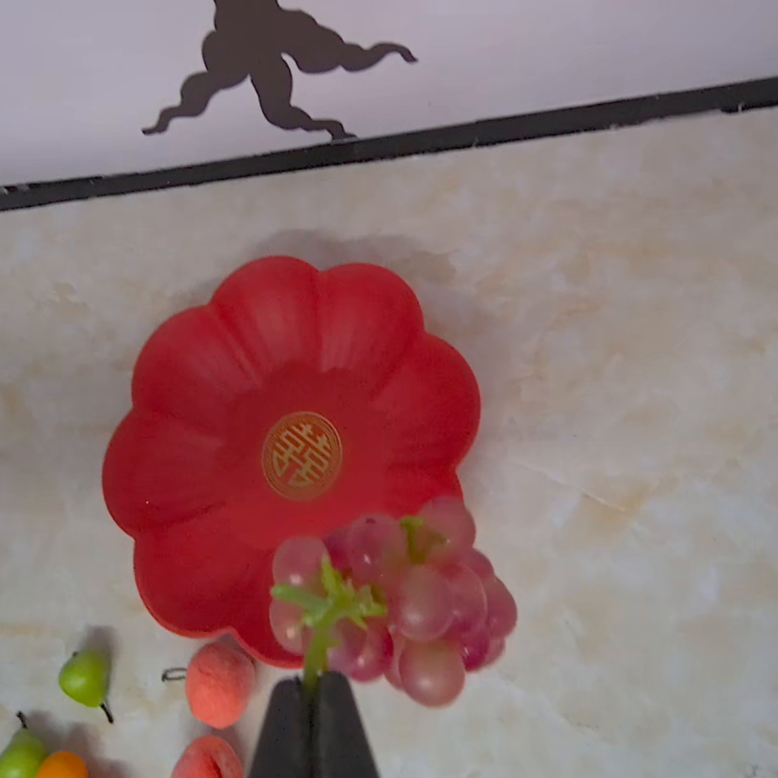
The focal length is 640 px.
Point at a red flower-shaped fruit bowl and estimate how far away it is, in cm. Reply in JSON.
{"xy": [308, 410], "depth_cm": 47.0}
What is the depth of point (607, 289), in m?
0.446
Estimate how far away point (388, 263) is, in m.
0.500
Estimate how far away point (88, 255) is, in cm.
59.1
